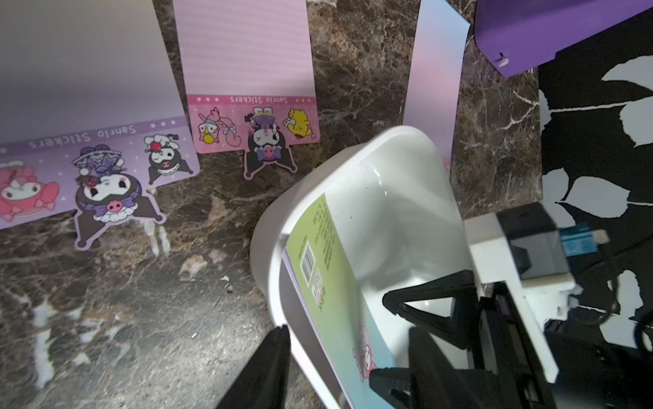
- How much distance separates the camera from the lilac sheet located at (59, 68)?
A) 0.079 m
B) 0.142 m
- B
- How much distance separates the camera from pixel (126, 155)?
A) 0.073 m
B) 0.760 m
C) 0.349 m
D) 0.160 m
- D
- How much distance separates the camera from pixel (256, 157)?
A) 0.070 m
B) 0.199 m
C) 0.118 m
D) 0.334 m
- B
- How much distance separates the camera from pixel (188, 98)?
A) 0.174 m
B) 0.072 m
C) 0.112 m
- A
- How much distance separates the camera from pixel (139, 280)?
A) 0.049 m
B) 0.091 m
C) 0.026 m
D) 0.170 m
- D
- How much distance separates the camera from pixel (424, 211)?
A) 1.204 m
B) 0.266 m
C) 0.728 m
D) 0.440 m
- B
